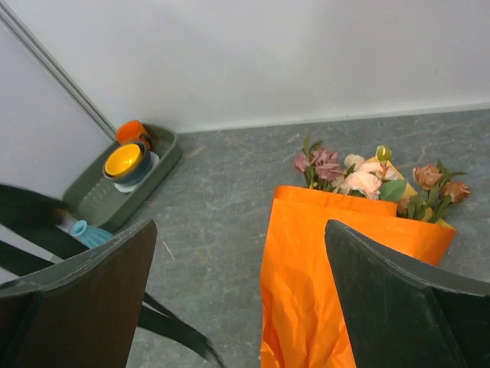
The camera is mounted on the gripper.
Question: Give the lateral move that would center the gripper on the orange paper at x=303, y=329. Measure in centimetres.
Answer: 8.3 centimetres right.

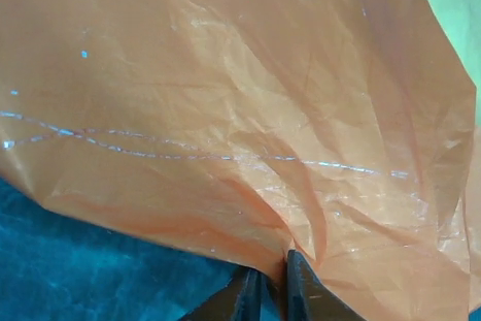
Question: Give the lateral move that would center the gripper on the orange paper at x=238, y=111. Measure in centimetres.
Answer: 1.6 centimetres left.

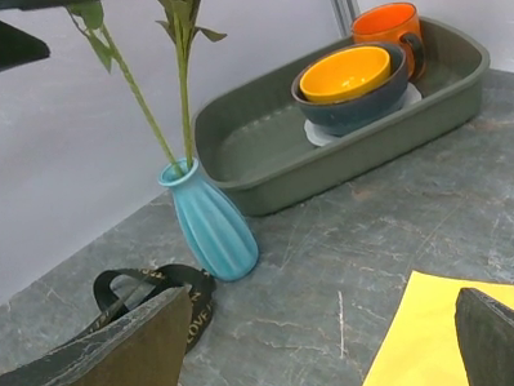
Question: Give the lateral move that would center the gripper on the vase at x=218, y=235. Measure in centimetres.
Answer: 9.8 centimetres left.

